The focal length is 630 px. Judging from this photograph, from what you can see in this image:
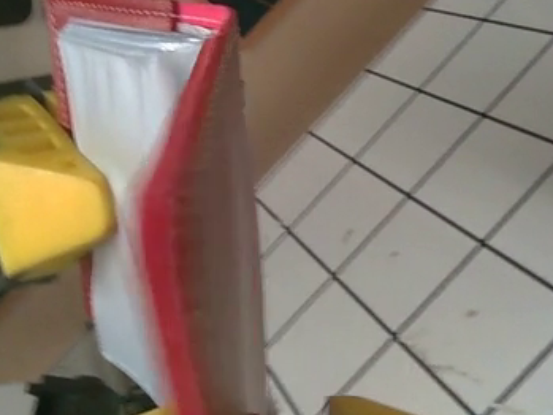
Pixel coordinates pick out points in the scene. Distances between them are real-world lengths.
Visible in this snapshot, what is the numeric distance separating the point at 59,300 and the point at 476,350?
1.771 ft

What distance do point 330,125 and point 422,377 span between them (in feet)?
1.144

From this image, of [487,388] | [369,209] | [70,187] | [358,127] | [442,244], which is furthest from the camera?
[358,127]

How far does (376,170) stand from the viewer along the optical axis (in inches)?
24.73

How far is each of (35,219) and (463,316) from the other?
0.376 meters

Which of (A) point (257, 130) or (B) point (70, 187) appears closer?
(B) point (70, 187)

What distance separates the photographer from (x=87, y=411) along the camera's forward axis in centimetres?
48.1

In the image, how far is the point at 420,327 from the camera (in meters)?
0.485

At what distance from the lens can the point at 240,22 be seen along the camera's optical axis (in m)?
0.742

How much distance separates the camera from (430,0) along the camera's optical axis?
0.747 meters

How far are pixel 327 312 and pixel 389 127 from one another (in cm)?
21.4

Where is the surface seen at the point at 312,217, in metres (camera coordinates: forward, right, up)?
(0.649, 0.037, -0.011)

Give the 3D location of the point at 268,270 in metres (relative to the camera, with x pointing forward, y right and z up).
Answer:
(0.643, -0.008, -0.064)

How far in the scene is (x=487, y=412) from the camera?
412 millimetres

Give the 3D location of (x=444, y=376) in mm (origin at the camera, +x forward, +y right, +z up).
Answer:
(448, 118, -119)

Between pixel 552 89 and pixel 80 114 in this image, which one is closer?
pixel 80 114

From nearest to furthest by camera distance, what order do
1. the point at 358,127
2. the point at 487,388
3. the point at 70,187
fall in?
the point at 70,187
the point at 487,388
the point at 358,127

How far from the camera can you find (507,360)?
1.392 feet

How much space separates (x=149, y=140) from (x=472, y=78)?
545 mm

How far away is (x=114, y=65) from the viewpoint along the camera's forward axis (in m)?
0.131

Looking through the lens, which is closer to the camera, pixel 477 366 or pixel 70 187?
pixel 70 187

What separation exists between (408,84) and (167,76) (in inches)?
23.35

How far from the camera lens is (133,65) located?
0.125 m
